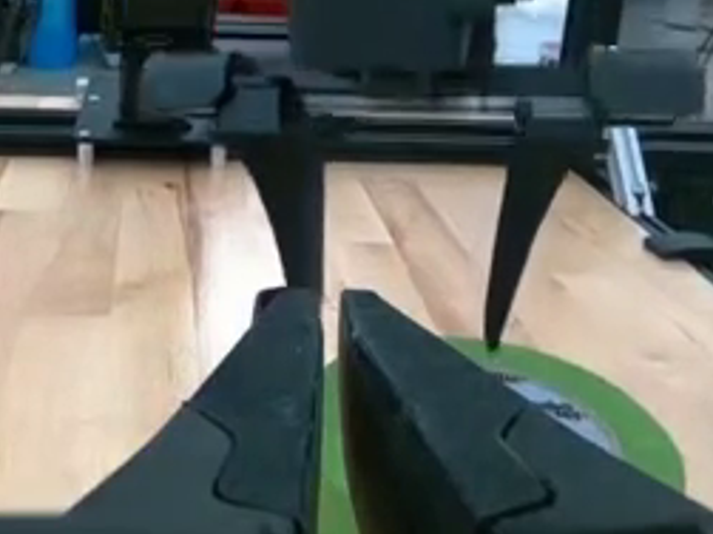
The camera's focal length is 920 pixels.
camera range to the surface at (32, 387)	42.5cm
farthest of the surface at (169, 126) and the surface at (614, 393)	The surface at (169, 126)
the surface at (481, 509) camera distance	6.4cm
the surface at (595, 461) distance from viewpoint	7.0cm
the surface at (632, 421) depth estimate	31.8cm
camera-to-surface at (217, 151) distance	74.0cm
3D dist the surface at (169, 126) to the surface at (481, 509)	69.8cm
